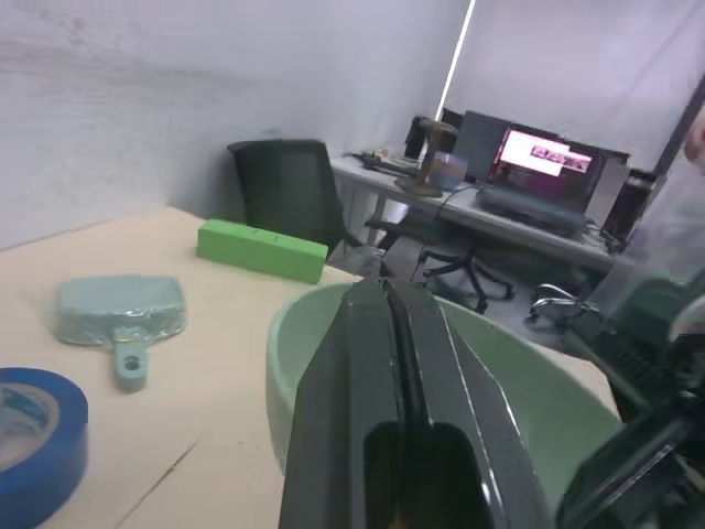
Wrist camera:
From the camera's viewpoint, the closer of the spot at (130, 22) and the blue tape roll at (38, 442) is the blue tape roll at (38, 442).
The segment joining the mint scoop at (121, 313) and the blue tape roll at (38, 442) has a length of 189mm.
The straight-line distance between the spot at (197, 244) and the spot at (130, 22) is 337mm.
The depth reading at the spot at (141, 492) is 301mm.
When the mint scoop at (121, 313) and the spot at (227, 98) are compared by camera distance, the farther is the spot at (227, 98).
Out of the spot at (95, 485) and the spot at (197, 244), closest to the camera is the spot at (95, 485).
